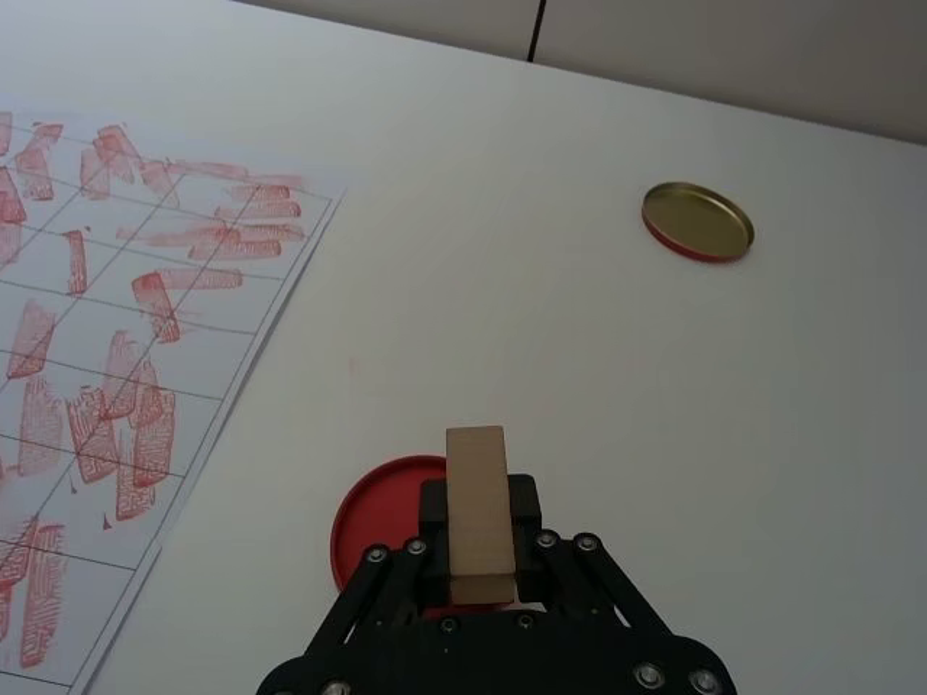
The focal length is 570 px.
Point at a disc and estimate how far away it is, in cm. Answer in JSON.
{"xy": [698, 222], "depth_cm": 31.9}
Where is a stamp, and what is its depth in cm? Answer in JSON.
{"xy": [478, 466], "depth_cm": 16.5}
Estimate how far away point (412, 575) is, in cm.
13.9
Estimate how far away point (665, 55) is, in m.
0.405
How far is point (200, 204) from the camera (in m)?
0.284
